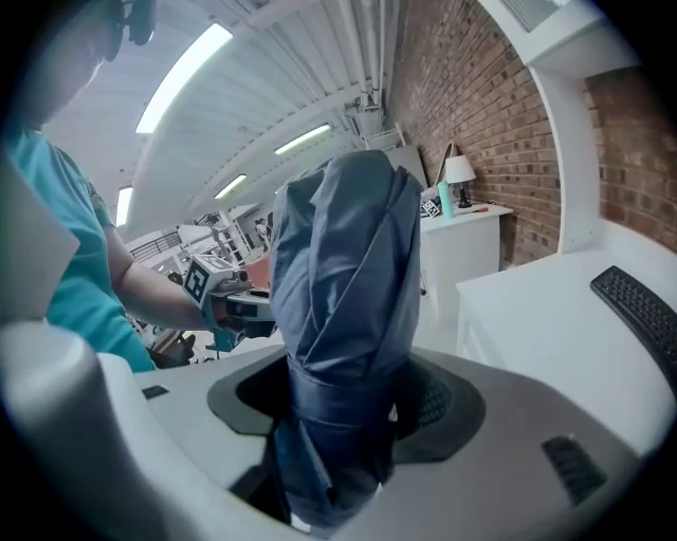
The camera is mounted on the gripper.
[INFO] camera range to the umbrella at pixel (x=343, y=317): 7.2 cm.
[INFO] more remote of point (x=456, y=274) and point (x=245, y=131): Point (x=245, y=131).
[INFO] depth to point (x=264, y=128): 214.9 cm.
[INFO] distance between the umbrella at pixel (x=343, y=317) and point (x=278, y=280): 4.6 cm.
[INFO] farther one between point (x=380, y=221) and point (x=467, y=189): Point (x=467, y=189).
[INFO] depth to point (x=278, y=280): 9.2 cm.
[INFO] point (x=216, y=317) depth value: 19.7 cm.
